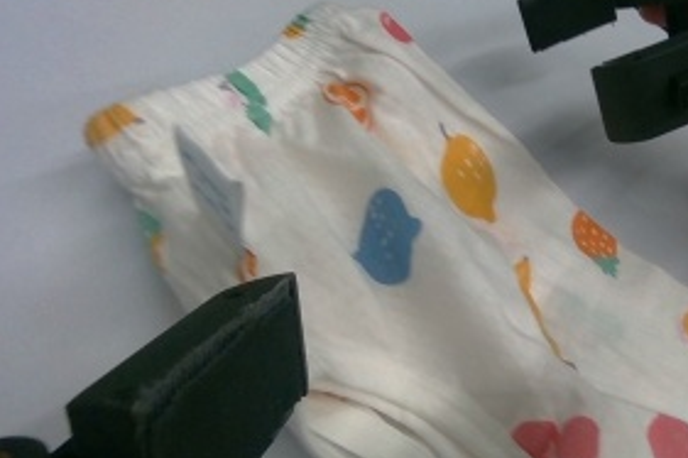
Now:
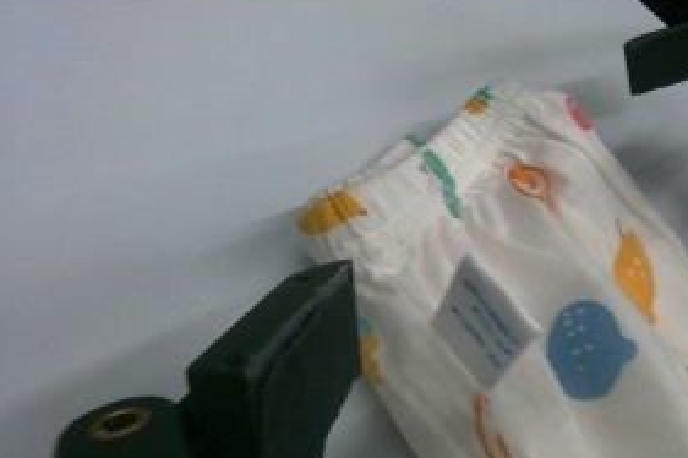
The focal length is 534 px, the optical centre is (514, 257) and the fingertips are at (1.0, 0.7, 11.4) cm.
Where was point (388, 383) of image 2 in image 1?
[171, 272]
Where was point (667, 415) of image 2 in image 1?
[448, 281]
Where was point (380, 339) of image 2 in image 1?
[165, 234]
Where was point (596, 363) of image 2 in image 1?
[397, 248]
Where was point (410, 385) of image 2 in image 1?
[185, 269]
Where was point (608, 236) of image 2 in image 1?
[432, 139]
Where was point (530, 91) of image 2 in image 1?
[344, 10]
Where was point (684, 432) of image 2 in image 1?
[463, 294]
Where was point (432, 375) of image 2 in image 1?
[199, 255]
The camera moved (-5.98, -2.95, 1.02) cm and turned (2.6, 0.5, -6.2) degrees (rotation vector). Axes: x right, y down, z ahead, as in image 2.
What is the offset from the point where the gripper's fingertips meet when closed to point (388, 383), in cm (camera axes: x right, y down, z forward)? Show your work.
Same point in image 1: (171, 272)
Lens distortion: small
Without the rotation = (171, 272) rotated by (-2.6, -0.5, 6.2) degrees = (163, 259)
Shift in x = 163 − 388 = -225 px
Pixels from centre = 163 − 514 = -351 px
Depth = (focal length × move right − pixels from centre × move ahead) ÷ shift = (534 × (-5.98) − (-351) × 1.02) ÷ (-225) = (-3193.32 − (-358.02)) ÷ (-225) = -2835.3 ÷ (-225) = 12.6 cm
Right of the camera = (x − centre x) × depth ÷ focal length = (388 − 514) × 12.6 ÷ 534 = -3.0 cm
Down from the camera = (y − centre y) × depth ÷ focal length = (383 − 257) × 12.6 ÷ 534 = 3.0 cm
Offset = (right, down, depth) − fingertips = (-3.0, 3.0, 12.6) − (1.0, 0.7, 11.4) = (-4.0, 2.3, 1.2) cm
If I closed now, would that point be between the fingertips? no
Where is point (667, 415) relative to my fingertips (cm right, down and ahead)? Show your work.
Same point in image 1: (448, 281)
Lens distortion: small
Without the rotation = (448, 281) rotated by (-2.6, -0.5, 6.2) degrees = (440, 298)
Shift in x = 440 − 667 = -227 px
Pixels from centre = 440 − 514 = -74 px
Depth = (focal length × move right − pixels from centre × move ahead) ÷ shift = (534 × (-5.98) − (-74) × 1.02) ÷ (-227) = (-3193.32 − (-75.48)) ÷ (-227) = -3117.84 ÷ (-227) = 13.7 cm
Right of the camera = (x − centre x) × depth ÷ focal length = (667 − 514) × 13.7 ÷ 534 = 3.9 cm
Down from the camera = (y − centre y) × depth ÷ focal length = (415 − 257) × 13.7 ÷ 534 = 4.1 cm
Offset = (right, down, depth) − fingertips = (3.9, 4.1, 13.7) − (1.0, 0.7, 11.4) = (2.9, 3.4, 2.3) cm
If I closed now, would that point be between the fingertips? no
